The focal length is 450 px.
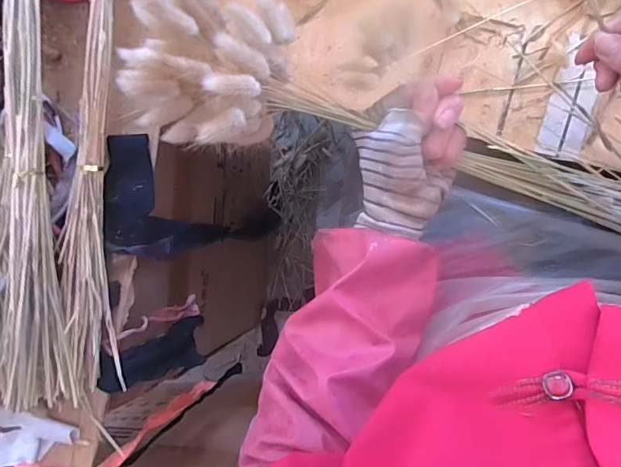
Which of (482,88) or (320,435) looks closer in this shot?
(320,435)

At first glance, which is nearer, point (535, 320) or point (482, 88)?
point (535, 320)

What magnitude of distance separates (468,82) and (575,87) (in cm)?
9.0

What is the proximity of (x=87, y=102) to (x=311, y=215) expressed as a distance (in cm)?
61.6

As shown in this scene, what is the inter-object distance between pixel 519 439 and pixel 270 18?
11.44 inches

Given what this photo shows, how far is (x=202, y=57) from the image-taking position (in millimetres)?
314

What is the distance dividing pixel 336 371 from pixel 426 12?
0.317m

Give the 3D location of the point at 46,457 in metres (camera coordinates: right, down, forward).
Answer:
(-0.248, 0.212, 0.439)

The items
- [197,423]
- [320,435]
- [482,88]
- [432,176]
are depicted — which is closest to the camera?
[320,435]

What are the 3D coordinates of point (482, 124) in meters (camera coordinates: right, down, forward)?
(0.154, -0.097, 0.388)

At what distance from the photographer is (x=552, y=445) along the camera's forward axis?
184 mm

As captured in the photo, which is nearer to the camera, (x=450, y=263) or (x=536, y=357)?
(x=536, y=357)

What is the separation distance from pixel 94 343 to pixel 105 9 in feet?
0.918

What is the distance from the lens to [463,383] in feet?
0.683

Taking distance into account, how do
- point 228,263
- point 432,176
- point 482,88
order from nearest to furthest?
point 432,176 < point 482,88 < point 228,263

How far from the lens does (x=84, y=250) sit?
1.273 ft

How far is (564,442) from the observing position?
7.22 inches

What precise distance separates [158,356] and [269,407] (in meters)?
0.210

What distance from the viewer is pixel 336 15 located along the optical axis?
41.1 cm

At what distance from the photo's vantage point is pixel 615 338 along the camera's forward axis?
7.28 inches

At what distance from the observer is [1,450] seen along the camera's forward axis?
44.1 centimetres

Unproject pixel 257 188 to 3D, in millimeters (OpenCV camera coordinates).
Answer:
(-103, -88, 892)

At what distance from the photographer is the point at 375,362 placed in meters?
0.312
